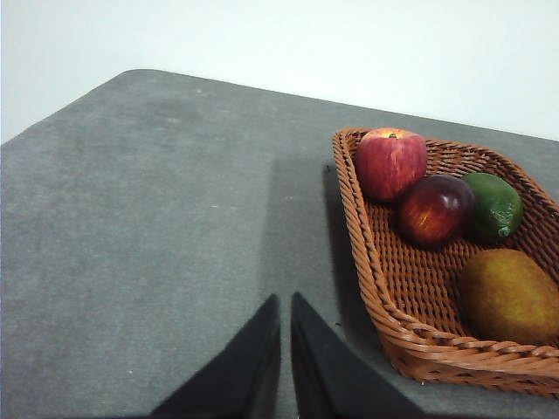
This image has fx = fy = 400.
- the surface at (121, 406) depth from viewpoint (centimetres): 20.3
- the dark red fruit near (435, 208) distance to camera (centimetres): 32.1
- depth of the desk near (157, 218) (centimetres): 34.1
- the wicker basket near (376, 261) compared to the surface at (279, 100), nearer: wicker basket near (376, 261)
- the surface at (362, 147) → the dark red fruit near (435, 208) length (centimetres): 10.2
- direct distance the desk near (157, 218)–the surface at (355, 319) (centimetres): 18.4
